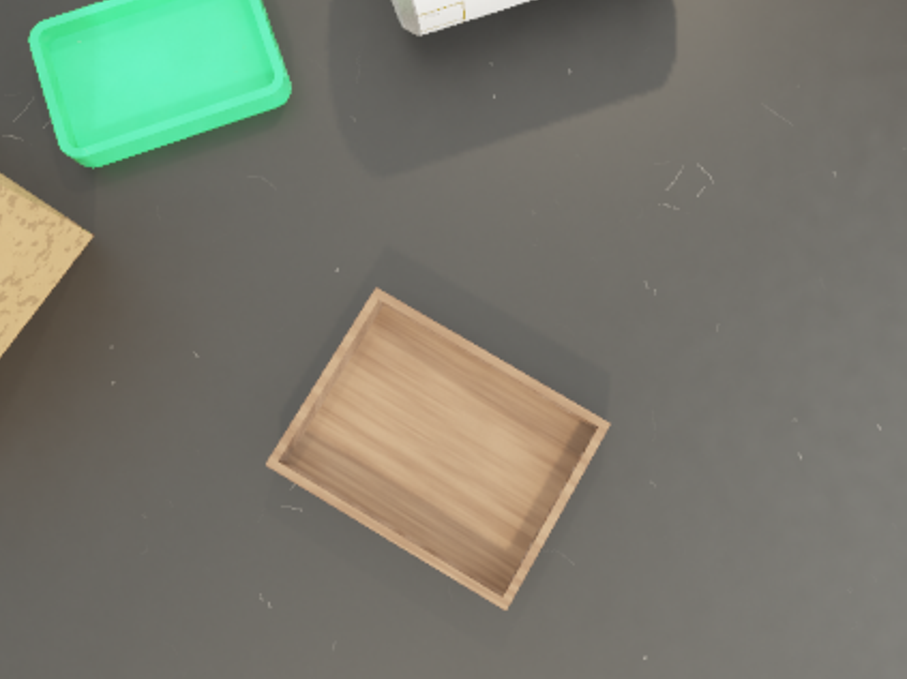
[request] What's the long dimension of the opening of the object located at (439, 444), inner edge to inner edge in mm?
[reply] Around 87 mm.
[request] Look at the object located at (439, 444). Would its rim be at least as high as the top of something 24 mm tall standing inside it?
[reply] No.
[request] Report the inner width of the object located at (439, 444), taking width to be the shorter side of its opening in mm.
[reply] Around 64 mm.
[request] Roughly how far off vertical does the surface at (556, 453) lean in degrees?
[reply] Around 90°.
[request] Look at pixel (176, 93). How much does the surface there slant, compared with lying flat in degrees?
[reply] Around 0°.
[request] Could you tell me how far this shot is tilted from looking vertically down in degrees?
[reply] Around 8°.
